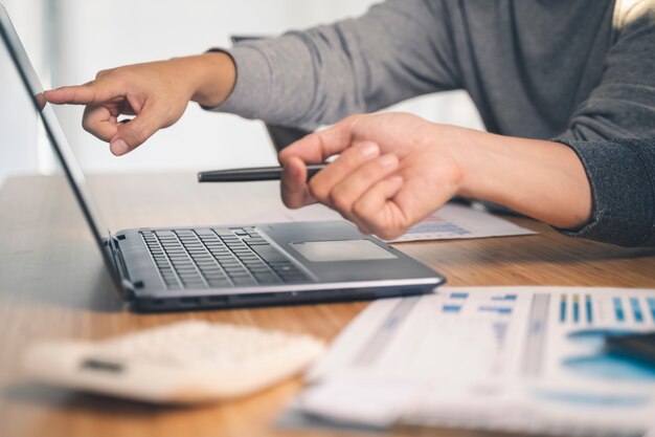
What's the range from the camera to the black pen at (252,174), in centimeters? Around 92.4 cm.
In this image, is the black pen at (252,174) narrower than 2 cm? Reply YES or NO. YES.
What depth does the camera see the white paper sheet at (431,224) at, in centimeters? Maybe 104.3 cm.
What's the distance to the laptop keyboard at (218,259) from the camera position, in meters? 0.827 m.
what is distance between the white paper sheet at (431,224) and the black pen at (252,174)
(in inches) About 7.4 in, straight-line.
